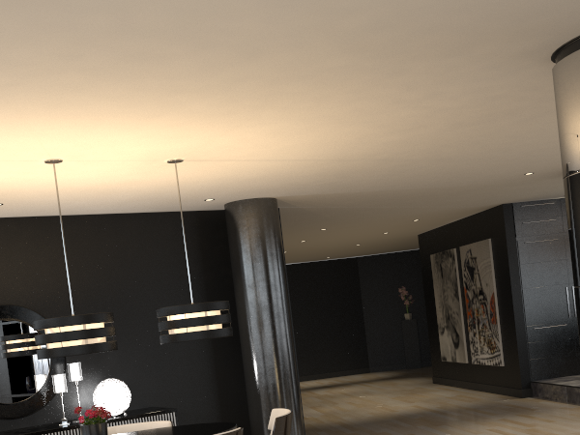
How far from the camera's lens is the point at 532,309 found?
11904mm

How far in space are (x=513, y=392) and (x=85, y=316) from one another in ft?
26.6

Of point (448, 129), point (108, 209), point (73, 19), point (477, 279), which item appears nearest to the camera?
point (73, 19)

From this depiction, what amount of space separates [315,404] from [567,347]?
4.30m

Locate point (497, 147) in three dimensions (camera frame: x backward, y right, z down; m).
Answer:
(-7.46, 1.77, -0.58)

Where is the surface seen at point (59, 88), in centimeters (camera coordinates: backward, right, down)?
(-431, -112, -62)

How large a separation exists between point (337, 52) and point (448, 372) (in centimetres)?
1118

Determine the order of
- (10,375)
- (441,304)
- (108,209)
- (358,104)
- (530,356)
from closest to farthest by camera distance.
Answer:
1. (358,104)
2. (10,375)
3. (108,209)
4. (530,356)
5. (441,304)

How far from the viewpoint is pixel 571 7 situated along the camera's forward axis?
4.03 meters

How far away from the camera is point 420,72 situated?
482cm

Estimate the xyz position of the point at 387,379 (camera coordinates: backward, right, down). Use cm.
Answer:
(-1740, 202, 333)

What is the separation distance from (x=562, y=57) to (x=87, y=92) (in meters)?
2.46

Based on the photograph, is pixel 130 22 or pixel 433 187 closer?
pixel 130 22

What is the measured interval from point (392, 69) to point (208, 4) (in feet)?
4.86

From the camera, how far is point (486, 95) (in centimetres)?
551

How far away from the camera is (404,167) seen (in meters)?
7.94

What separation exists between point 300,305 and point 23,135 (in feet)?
48.8

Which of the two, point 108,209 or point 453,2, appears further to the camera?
point 108,209

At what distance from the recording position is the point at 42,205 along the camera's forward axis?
7.65 meters

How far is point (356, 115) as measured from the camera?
564cm

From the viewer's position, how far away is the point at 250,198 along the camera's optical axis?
8.73m

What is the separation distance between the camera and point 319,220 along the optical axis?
37.7ft

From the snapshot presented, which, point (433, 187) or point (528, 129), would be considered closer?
point (528, 129)
